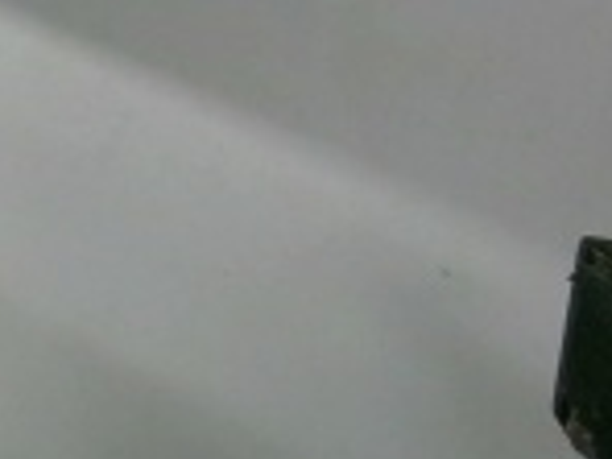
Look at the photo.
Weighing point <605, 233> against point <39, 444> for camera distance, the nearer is point <39, 444>.
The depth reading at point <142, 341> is 14.0 cm.
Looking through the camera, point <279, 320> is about 14.5 cm away.
